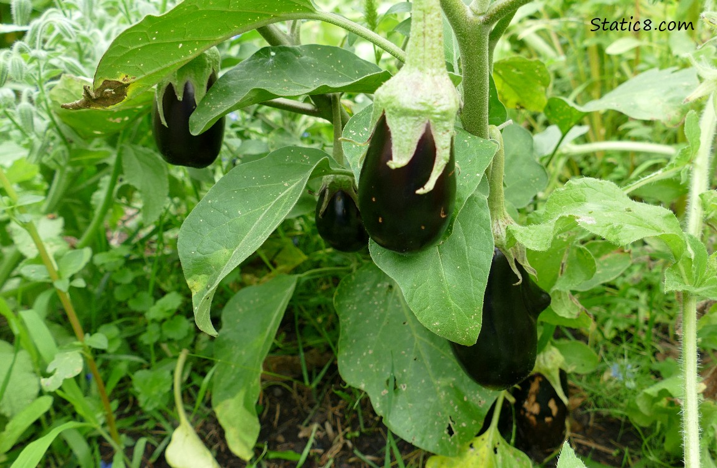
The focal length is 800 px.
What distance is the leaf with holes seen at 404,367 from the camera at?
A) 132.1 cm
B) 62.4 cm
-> B
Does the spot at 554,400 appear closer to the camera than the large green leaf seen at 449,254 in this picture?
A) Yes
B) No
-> B
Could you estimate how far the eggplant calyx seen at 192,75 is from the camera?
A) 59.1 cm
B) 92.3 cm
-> A
